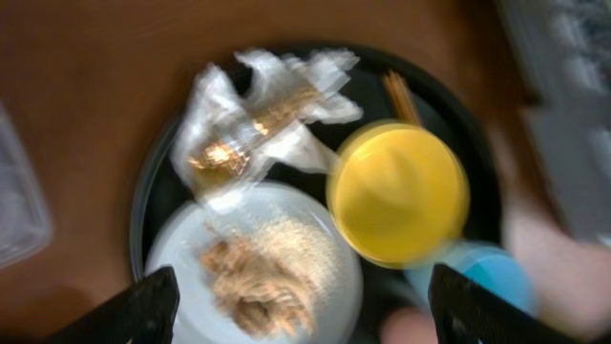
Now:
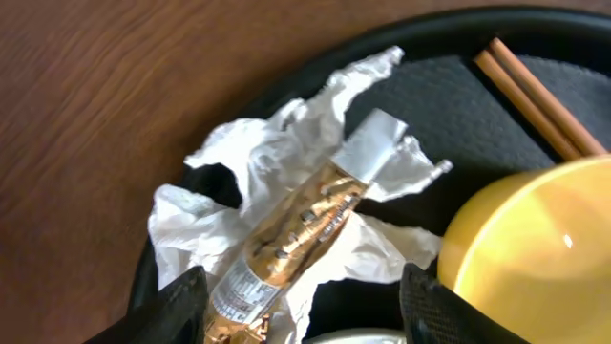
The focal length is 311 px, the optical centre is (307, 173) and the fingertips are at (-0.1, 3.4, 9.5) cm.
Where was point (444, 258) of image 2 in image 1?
[333, 165]
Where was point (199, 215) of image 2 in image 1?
[229, 92]
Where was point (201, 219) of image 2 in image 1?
[230, 94]
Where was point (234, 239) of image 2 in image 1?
[242, 109]
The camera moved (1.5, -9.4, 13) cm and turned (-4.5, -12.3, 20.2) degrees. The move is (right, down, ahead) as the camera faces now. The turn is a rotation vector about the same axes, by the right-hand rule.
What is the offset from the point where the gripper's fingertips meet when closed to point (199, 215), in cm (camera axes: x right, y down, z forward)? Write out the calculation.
Same point in image 1: (229, 92)
Lens distortion: small
Corrected for the turn = (229, 92) rotated by (4.5, 12.3, -20.2) degrees = (268, 90)
Shift in y = 90 − 215 = -125 px
Pixels from centre = 90 − 173 = -83 px
Depth = (focal length × move down − pixels from centre × move ahead) / shift = (311 × (-9.4) − (-83) × 13) / (-125) = (-2923.4 − (-1079)) / (-125) = -1844.4 / (-125) = 14.8 cm
Right of the camera = (x − centre x) × depth / focal length = (199 − 307) × 14.8 / 311 = -5.1 cm
Down from the camera = (y − centre y) × depth / focal length = (215 − 173) × 14.8 / 311 = 2.0 cm
From the fingertips = (right, down, depth) − fingertips = (-5.1, 2.0, 14.8) − (-0.1, 3.4, 9.5) = (-5.0, -1.4, 5.3) cm
Between the fingers? no
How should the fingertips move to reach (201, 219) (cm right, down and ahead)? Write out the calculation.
Same point in image 1: (230, 94)
Lens distortion: small
Corrected for the turn = (230, 94) rotated by (4.5, 12.3, -20.2) degrees = (270, 91)
Shift in y = 91 − 219 = -128 px
Pixels from centre = 91 − 173 = -82 px
Depth = (focal length × move down − pixels from centre × move ahead) / shift = (311 × (-9.4) − (-82) × 13) / (-128) = (-2923.4 − (-1066)) / (-128) = -1857.4 / (-128) = 14.5 cm
Right of the camera = (x − centre x) × depth / focal length = (201 − 307) × 14.5 / 311 = -4.9 cm
Down from the camera = (y − centre y) × depth / focal length = (219 − 173) × 14.5 / 311 = 2.1 cm
From the fingertips = (right, down, depth) − fingertips = (-4.9, 2.1, 14.5) − (-0.1, 3.4, 9.5) = (-4.8, -1.3, 5.0) cm
Between the fingers? no
